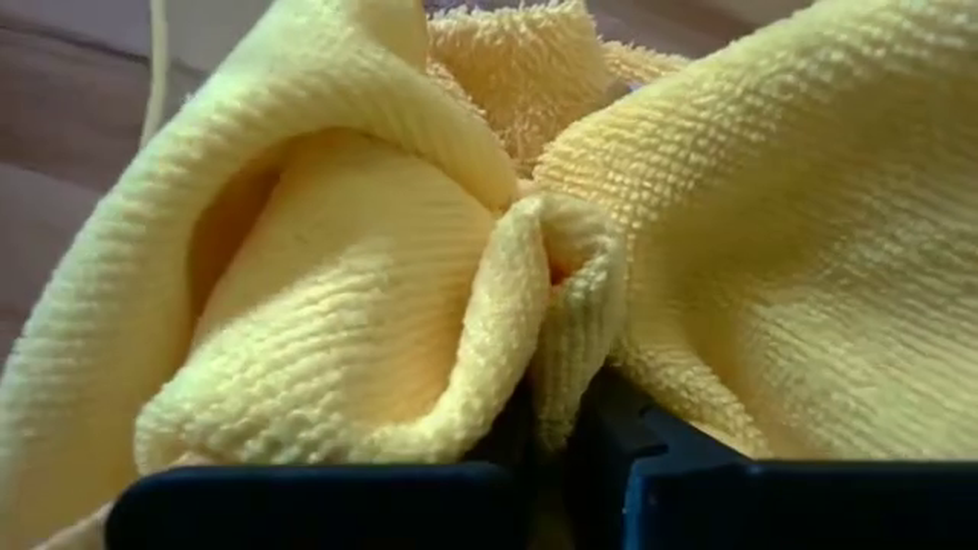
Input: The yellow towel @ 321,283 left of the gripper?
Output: yes
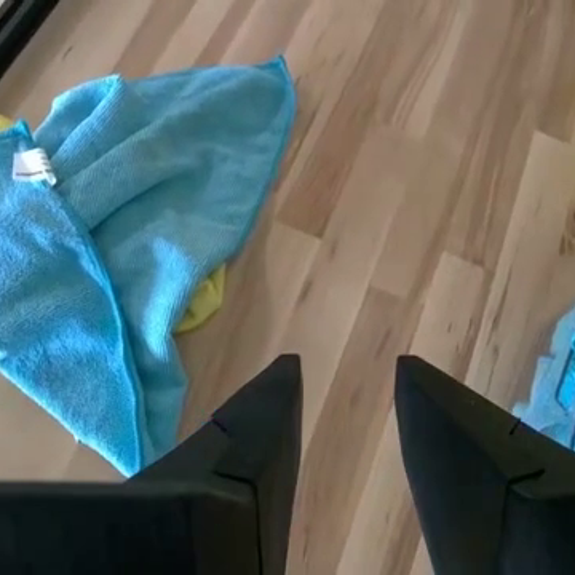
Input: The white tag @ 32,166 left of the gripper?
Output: yes
